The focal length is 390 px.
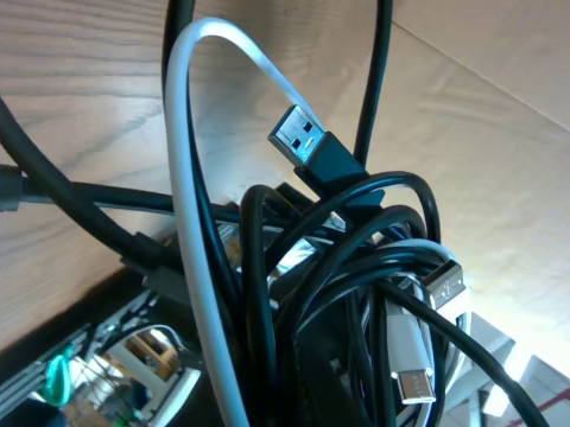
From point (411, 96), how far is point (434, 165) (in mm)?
153

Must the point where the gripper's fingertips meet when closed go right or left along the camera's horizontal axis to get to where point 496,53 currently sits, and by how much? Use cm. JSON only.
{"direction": "right", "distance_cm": 39.8}

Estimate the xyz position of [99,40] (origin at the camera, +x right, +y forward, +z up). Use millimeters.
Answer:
(-87, 175, 81)

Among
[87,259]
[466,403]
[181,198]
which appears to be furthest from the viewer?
[466,403]

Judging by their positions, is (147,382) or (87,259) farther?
(147,382)

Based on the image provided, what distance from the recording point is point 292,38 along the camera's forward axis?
37.9 centimetres

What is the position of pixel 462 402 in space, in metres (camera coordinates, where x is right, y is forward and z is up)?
(1.562, 3.446, -1.674)

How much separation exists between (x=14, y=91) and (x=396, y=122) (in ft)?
2.542

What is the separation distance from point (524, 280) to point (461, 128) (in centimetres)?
36.3

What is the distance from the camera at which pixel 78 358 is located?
35.3cm

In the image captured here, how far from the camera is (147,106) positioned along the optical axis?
24.3 centimetres

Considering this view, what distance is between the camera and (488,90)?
754 mm

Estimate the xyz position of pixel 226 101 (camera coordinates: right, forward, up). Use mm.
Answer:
(-53, 343, 100)

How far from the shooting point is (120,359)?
1.250 ft

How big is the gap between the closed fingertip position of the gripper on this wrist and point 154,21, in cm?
18.2

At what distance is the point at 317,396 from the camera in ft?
0.198

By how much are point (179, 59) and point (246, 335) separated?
0.063 metres

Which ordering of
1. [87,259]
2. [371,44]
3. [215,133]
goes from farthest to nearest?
[371,44] → [215,133] → [87,259]

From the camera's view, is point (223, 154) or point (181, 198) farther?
point (223, 154)

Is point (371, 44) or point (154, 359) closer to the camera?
point (154, 359)

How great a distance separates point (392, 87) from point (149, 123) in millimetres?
666

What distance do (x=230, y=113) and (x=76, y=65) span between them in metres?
0.201

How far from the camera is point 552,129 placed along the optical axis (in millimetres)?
742

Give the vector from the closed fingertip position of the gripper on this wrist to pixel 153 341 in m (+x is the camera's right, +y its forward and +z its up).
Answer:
(-0.137, 0.315, -0.104)

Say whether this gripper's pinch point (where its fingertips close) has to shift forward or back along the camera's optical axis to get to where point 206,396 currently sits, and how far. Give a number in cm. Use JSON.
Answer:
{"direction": "back", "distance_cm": 3.1}

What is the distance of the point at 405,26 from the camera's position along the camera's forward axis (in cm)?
76.3

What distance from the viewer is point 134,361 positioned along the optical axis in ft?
1.268
